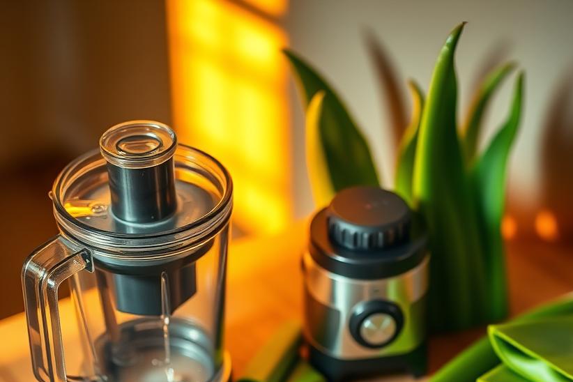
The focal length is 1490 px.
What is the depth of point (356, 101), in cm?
147.1
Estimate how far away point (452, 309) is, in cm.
126.8
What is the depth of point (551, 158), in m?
1.382
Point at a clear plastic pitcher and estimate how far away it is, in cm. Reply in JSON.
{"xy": [136, 290], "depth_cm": 107.0}
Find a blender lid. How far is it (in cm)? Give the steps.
Location: (142, 192)
Endpoints: (51, 196), (232, 186)
Apparent size = sqrt((232 - 51)^2 + (196 - 186)^2) = 181 px
Actual size ≈ 12.9 cm
Depth = focal length * actual size / apparent size = 1490 * 12.9 / 181 = 106.2 cm
